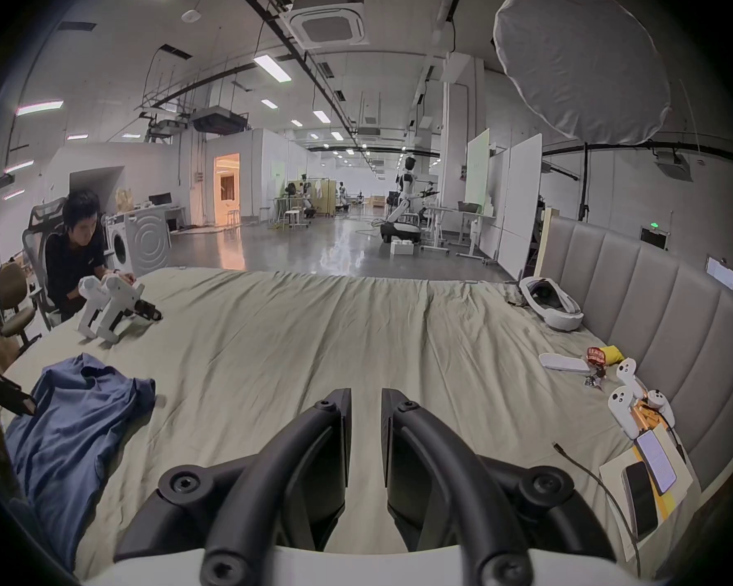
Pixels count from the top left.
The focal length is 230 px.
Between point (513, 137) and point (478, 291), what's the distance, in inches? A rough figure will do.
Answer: About 267 inches
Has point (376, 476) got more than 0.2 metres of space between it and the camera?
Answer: Yes
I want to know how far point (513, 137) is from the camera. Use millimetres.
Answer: About 4668 millimetres
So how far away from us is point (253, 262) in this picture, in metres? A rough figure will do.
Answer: About 2.95 metres
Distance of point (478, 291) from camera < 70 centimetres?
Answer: No
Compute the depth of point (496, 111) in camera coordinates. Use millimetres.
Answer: About 4443 millimetres
